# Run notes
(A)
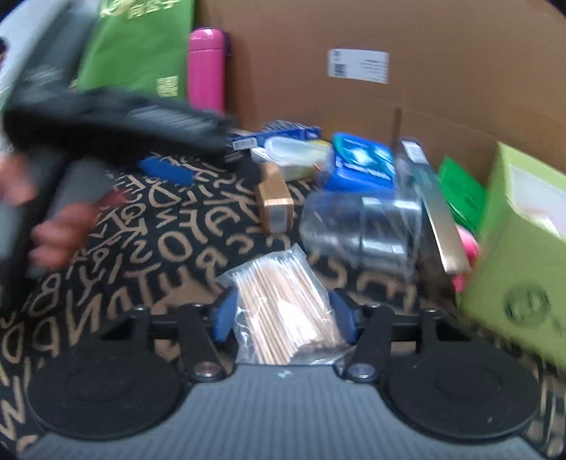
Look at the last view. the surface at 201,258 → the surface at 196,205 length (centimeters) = 8.1
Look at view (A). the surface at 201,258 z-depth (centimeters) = 19.7
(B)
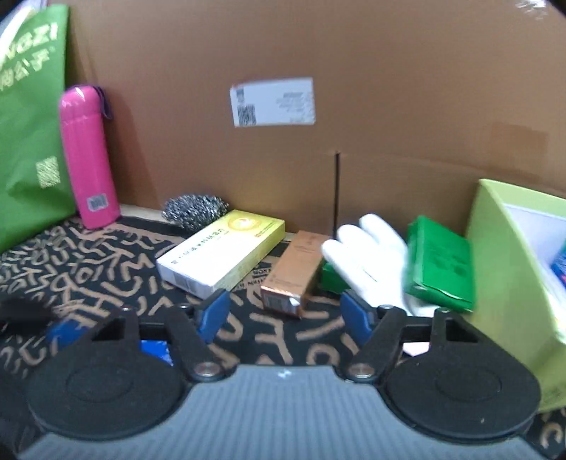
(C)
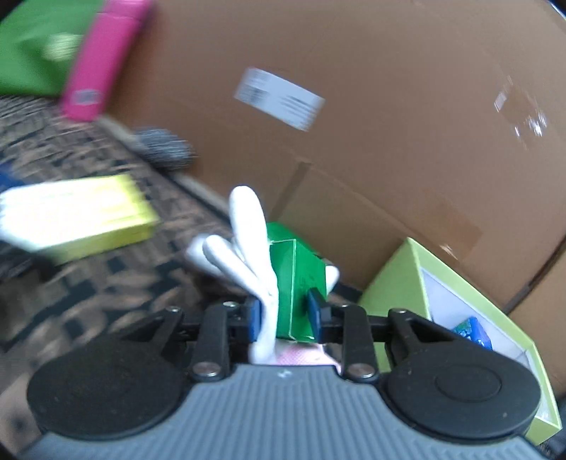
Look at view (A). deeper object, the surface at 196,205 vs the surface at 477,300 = surface at 196,205
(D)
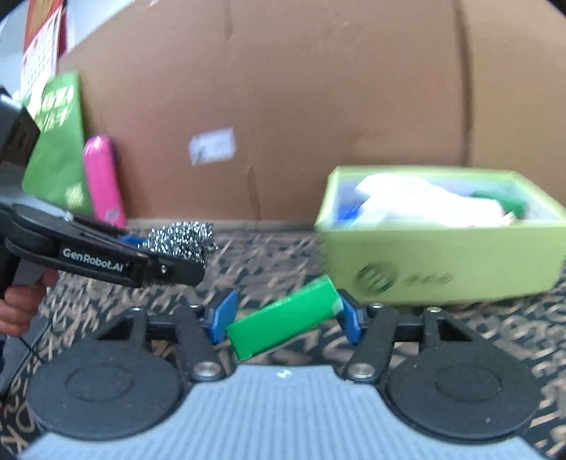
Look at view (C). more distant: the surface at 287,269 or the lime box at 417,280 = lime box at 417,280
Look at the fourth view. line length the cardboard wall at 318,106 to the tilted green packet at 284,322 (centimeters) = 30.8
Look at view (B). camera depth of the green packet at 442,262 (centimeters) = 16.5
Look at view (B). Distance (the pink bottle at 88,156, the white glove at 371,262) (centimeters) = 34.7
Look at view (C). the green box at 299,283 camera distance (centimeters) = 13.9
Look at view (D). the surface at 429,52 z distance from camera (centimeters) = 24.9
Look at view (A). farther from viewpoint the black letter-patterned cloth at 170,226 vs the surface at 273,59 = surface at 273,59
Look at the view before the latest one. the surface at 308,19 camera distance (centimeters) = 20.1
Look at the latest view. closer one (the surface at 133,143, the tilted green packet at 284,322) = tilted green packet at 284,322
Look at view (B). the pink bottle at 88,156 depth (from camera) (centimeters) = 25.9
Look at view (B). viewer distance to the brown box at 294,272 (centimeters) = 19.0
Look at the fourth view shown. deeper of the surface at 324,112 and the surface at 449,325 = surface at 324,112
